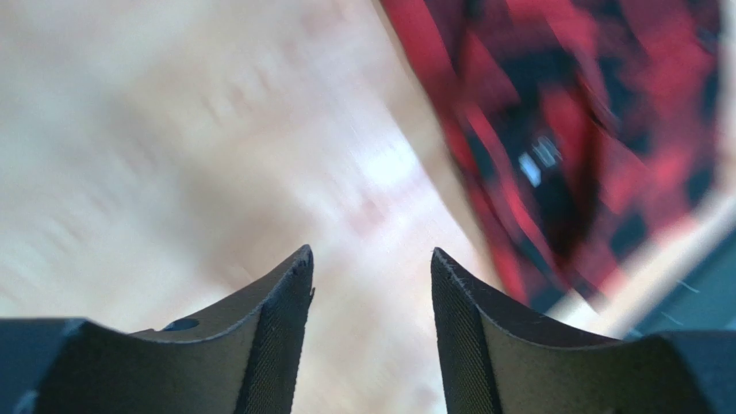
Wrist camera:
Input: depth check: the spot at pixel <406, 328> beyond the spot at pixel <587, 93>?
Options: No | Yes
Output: Yes
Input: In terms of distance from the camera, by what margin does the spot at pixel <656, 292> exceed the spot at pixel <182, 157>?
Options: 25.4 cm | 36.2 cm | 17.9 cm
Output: 17.9 cm
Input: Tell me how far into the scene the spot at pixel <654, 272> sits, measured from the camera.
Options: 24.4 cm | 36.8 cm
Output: 36.8 cm
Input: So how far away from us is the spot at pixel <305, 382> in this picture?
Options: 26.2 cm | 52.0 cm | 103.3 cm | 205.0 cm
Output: 26.2 cm
